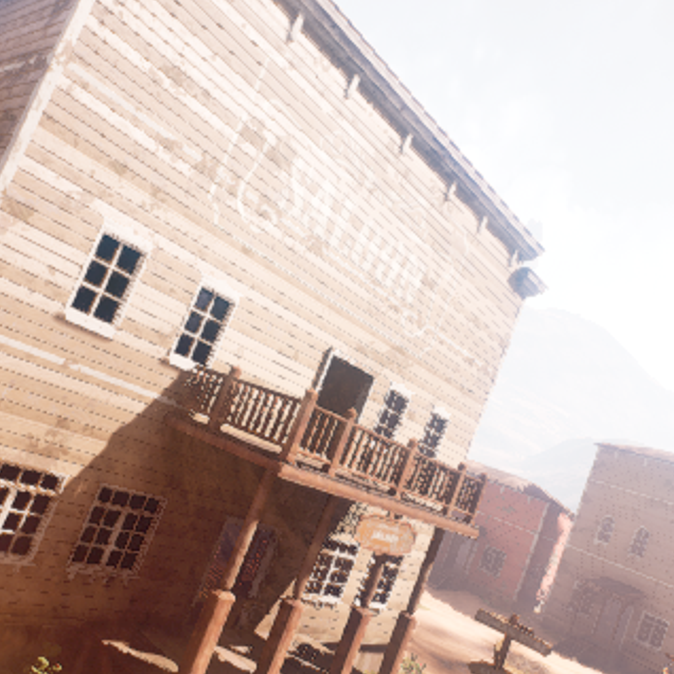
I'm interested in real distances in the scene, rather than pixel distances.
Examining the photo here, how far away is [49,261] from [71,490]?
3.70 m

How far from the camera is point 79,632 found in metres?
11.4

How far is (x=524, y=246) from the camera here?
63.2 ft

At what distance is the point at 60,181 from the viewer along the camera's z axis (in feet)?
33.7

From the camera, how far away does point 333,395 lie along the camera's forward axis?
16.7 m

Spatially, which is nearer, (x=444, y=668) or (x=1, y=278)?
(x=1, y=278)

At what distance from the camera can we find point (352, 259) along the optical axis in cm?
1480

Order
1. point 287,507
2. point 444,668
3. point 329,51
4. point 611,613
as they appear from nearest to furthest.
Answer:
point 329,51
point 287,507
point 444,668
point 611,613

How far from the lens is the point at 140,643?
11443mm

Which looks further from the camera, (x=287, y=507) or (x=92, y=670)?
(x=287, y=507)

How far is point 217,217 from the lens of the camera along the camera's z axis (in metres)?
12.2

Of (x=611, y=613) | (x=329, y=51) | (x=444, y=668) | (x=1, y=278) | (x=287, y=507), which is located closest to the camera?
(x=1, y=278)

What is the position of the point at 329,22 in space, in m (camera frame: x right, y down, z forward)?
(-0.12, -5.84, 13.08)

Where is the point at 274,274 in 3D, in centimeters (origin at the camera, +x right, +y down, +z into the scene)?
(-120, -119, 1335)

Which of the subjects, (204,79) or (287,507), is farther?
(287,507)

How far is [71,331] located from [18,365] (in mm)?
924

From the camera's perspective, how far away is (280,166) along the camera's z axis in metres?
13.0

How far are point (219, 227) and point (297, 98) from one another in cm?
298

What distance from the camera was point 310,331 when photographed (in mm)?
14236

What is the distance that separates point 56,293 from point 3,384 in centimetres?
155

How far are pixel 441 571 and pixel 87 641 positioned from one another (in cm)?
3097

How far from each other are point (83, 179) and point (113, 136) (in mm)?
822

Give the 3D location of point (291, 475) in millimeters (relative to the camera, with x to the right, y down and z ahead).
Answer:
(-665, 2065, 9919)
